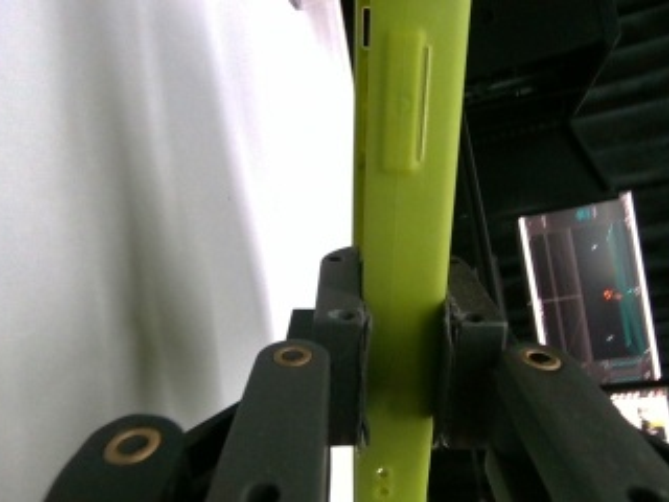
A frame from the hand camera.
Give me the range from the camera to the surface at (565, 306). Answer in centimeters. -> Somewhere near 150.8 cm.
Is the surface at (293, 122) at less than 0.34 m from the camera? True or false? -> true
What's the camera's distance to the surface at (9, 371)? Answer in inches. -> Depth: 3.8 in.
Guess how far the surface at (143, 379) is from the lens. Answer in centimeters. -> Estimated at 12.9 cm.
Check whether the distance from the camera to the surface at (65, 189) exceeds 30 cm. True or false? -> false
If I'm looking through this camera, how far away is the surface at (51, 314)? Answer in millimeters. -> Looks like 106 mm.
